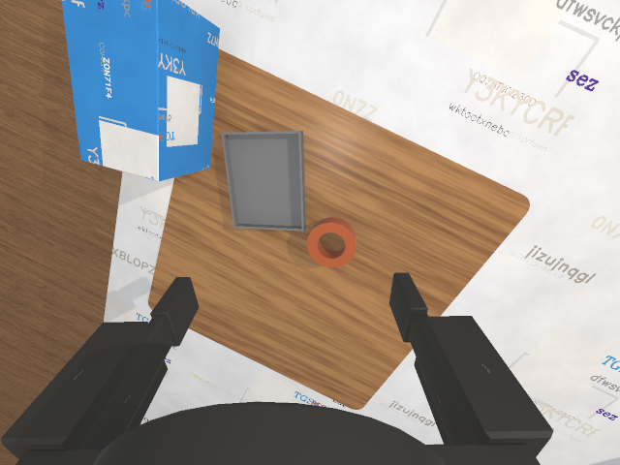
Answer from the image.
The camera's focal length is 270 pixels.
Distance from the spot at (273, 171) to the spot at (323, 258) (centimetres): 11.3
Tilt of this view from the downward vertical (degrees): 24
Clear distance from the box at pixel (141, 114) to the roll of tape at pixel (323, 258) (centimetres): 14.0
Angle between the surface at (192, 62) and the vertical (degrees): 0
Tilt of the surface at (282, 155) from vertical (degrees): 90
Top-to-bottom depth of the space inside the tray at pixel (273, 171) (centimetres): 1.0
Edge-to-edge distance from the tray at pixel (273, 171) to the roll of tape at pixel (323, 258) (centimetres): 0.7
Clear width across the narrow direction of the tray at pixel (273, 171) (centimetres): 8.2
